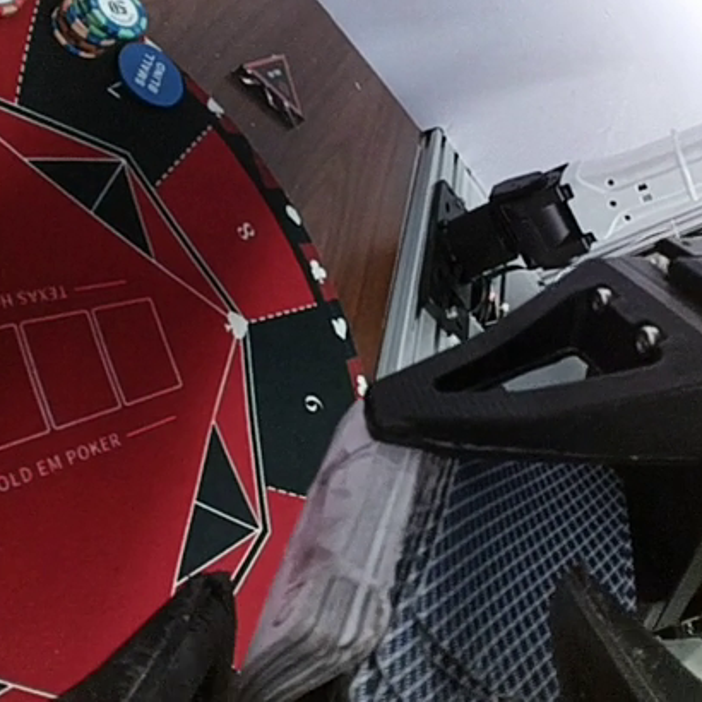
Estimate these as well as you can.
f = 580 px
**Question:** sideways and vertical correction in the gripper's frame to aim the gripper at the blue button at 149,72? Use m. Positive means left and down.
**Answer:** [0.148, -0.086]

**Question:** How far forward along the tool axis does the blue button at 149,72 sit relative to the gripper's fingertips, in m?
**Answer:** 0.271

